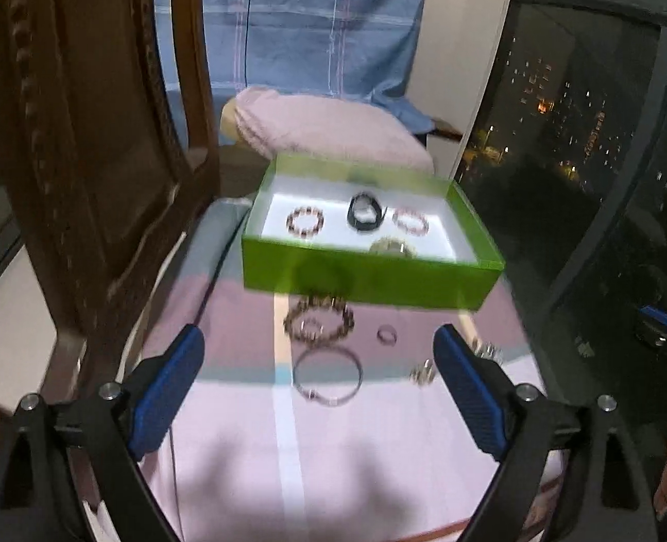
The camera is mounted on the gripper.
Prompt: am i right that the black watch at pixel column 365, row 213 is further from camera than the blue checked sheet at pixel column 307, row 11
Response: no

Prompt: Kindly provide the distance between the spot at column 156, row 184 and the carved wooden chair at pixel column 75, row 145. Measure in centimetres.
Response: 10.7

Prompt: Relative to the green box at pixel column 369, row 276, how far back does the pink cushion at pixel column 328, row 127 sit (centimetres)?
Response: 20.5

Prompt: Is it the carved wooden chair at pixel column 75, row 145 or the spot at column 296, row 163 that's closer to the camera?
Response: carved wooden chair at pixel column 75, row 145

Prompt: Range to the pink striped cloth at pixel column 318, row 454 (centimetres)?
Response: 21.2

